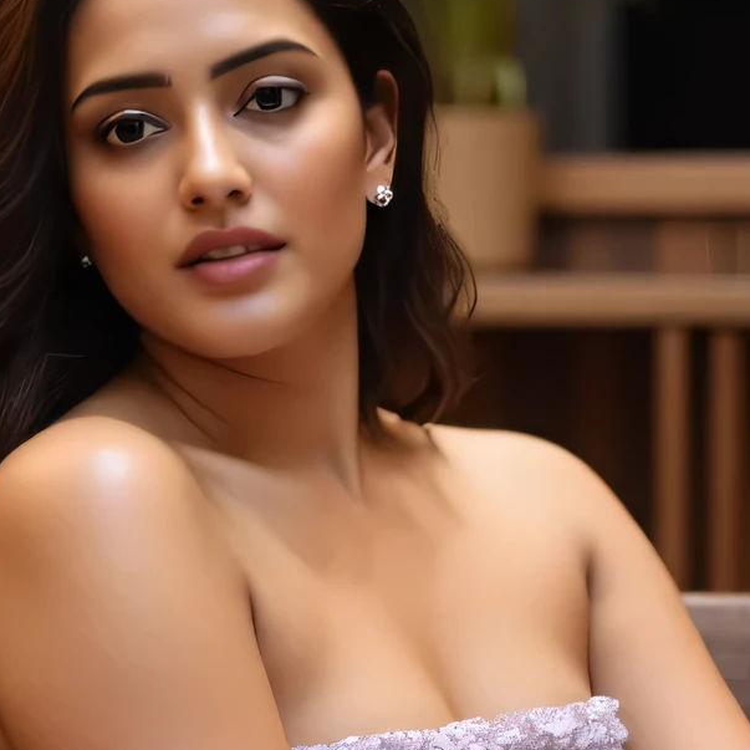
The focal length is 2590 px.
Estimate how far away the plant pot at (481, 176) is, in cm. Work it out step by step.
Opposite edges: (486, 105), (486, 269)
Real size ≈ 21.1 cm
Apparent size = 269 - 105 = 164 px
Depth = focal length × real size / apparent size = 2590 × 21.1 / 164 = 333.2 cm
